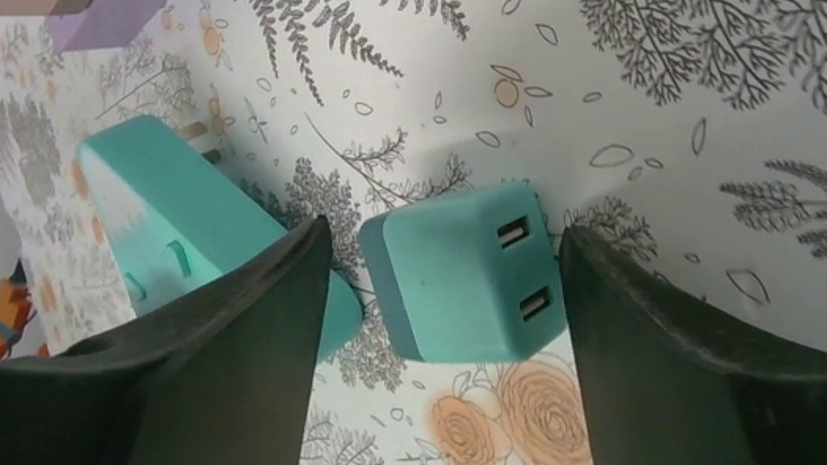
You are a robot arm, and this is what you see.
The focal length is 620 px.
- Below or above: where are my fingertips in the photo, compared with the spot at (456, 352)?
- above
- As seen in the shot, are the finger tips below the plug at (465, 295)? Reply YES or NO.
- NO
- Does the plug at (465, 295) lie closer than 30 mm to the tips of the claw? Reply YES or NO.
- YES
